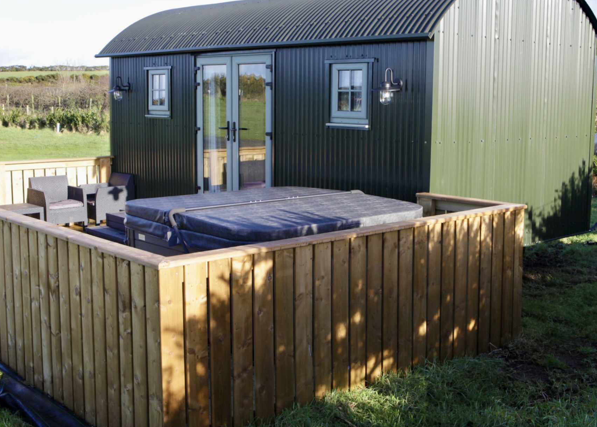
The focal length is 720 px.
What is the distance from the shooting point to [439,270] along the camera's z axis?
5715 millimetres

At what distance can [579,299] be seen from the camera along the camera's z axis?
7974 mm

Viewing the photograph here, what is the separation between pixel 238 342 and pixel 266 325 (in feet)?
0.76

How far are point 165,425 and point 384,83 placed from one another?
5130 millimetres

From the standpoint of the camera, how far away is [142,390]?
4.15 m

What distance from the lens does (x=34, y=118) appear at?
34.4 meters

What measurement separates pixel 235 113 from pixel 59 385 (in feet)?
18.3

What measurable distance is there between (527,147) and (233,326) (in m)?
6.23

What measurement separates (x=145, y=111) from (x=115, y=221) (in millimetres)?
2682

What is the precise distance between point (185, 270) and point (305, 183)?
5460 mm

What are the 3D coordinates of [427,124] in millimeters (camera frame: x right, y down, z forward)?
(1404, -964, 7922)

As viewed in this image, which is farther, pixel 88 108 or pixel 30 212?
pixel 88 108

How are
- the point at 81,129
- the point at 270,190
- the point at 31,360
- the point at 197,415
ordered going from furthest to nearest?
the point at 81,129
the point at 270,190
the point at 31,360
the point at 197,415

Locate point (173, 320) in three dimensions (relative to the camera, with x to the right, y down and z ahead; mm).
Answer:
(-687, 592, 3963)

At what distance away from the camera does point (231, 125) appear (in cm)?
1006

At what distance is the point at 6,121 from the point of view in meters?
34.8

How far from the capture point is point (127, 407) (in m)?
4.31

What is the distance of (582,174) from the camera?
10527mm

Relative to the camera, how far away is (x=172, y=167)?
11.2 m

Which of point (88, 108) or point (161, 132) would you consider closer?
point (161, 132)

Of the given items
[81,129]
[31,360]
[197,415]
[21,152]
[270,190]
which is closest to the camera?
[197,415]

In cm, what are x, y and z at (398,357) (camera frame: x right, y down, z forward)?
(75, 108, 543)

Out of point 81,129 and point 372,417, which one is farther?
point 81,129
